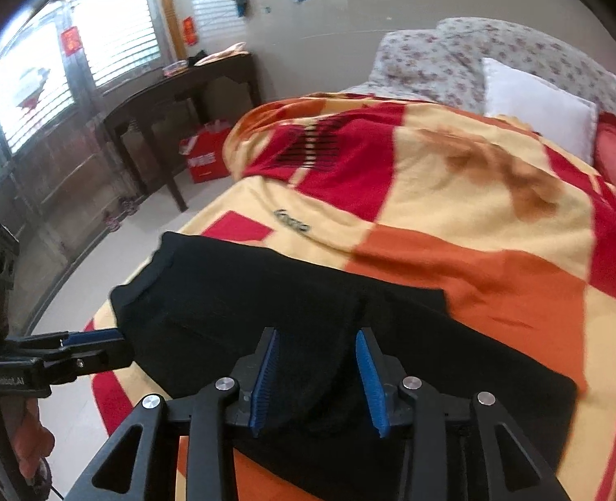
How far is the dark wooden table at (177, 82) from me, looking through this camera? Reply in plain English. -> The camera sees the dark wooden table at (177, 82) at a depth of 105.1 cm.
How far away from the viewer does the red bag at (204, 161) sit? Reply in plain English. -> Looking through the camera, the red bag at (204, 161) is about 151.8 cm away.
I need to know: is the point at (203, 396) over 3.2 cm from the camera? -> yes
